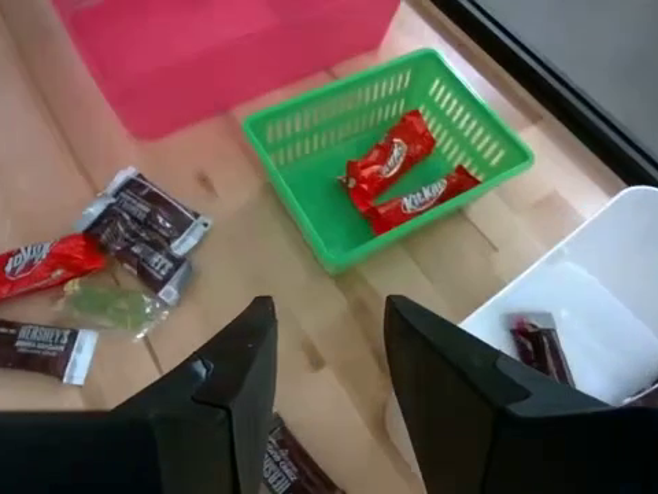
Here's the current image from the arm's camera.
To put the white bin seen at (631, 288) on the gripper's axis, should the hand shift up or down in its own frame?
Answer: Down.
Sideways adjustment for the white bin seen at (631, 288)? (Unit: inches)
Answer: Right 7.8 inches.
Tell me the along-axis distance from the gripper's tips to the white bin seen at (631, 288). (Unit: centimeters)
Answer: 15.7 centimeters.
